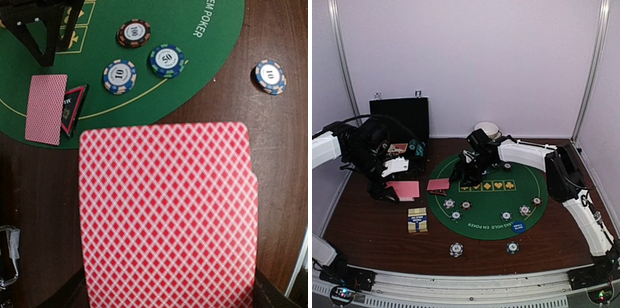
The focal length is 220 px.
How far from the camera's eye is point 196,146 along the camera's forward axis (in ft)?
0.24

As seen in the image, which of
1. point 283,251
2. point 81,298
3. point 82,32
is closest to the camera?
point 81,298

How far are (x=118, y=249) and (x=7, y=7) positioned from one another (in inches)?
8.74

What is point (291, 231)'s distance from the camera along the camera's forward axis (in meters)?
0.23

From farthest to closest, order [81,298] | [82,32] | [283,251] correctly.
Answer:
[82,32]
[283,251]
[81,298]

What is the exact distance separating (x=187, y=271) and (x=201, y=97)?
0.21 m

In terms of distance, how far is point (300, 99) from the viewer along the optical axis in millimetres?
233

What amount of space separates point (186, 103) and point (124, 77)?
7.9 cm

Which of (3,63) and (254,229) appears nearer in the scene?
(254,229)

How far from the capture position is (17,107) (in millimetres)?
267

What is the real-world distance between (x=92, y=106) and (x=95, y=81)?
0.03 m

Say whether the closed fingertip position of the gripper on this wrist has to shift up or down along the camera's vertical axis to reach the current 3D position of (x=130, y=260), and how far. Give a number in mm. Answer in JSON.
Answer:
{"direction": "up", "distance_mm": 19}

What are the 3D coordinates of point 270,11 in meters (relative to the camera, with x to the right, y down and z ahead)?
(0.166, -0.211, 0.236)

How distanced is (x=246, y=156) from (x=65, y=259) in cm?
28.7

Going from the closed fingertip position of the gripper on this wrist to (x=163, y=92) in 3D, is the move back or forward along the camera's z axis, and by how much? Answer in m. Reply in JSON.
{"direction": "forward", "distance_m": 0.156}

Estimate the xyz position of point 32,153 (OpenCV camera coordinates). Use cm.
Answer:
(-16.6, -0.1, 26.6)

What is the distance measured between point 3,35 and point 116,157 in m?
0.38

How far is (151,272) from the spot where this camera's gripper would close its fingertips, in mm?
28

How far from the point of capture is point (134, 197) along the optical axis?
7.2 centimetres

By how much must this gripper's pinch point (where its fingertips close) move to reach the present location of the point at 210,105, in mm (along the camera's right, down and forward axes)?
(60, -114, 153)

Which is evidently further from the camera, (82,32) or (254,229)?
(82,32)

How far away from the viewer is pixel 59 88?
0.24 metres

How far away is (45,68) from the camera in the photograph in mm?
263

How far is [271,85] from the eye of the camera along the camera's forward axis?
22.8 cm

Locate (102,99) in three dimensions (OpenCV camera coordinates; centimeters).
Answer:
(-6.3, -6.6, 25.4)

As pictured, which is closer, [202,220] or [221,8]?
[202,220]

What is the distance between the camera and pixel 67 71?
10.20 inches
